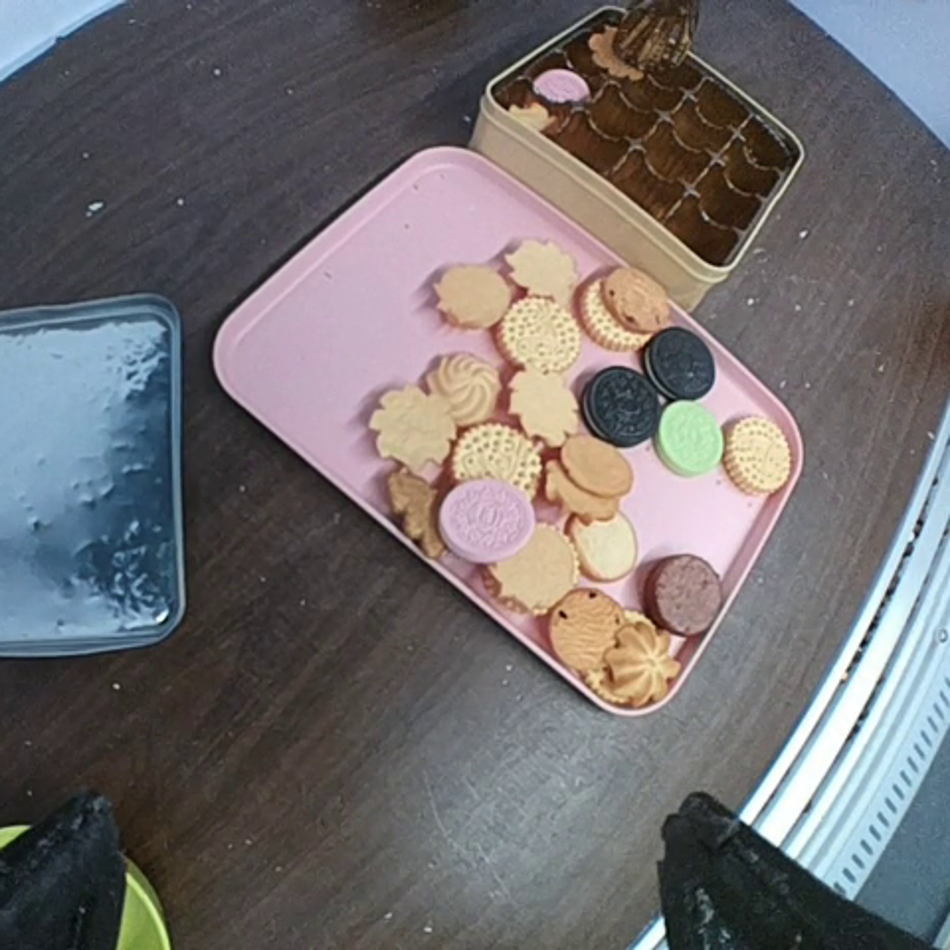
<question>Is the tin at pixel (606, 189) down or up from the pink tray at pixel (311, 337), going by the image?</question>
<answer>Up</answer>
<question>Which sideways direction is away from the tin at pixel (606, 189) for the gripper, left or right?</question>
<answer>Left</answer>
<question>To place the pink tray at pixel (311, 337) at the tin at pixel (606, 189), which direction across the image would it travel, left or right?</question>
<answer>Right</answer>
